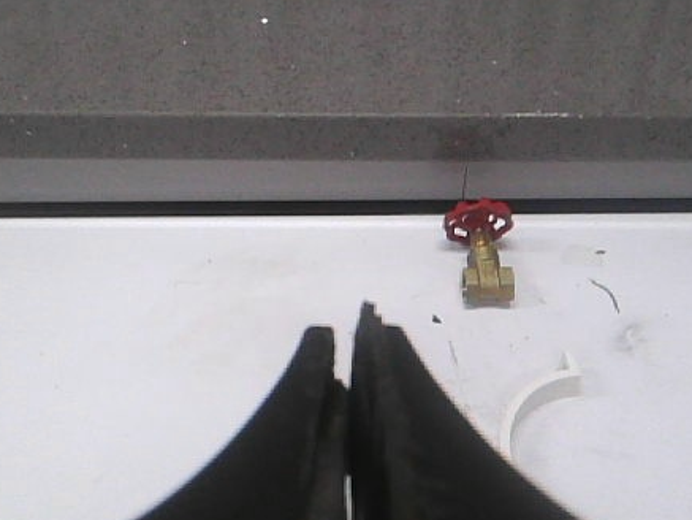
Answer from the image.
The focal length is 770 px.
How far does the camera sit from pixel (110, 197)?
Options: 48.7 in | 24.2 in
24.2 in

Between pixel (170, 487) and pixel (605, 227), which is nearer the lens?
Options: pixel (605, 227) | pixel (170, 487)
pixel (170, 487)

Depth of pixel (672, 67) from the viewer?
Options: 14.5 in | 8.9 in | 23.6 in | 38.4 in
23.6 in

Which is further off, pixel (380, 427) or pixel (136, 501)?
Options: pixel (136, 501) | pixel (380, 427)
pixel (136, 501)

